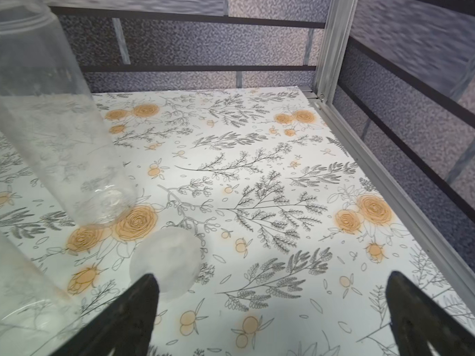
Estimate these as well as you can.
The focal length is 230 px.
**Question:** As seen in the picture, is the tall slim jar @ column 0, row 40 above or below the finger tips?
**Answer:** Above

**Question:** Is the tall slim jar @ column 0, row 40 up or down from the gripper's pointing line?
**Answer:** Up

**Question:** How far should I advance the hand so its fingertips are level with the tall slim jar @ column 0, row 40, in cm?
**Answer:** Around 7.1 centimetres

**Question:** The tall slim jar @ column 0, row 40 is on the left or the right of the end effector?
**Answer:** Left

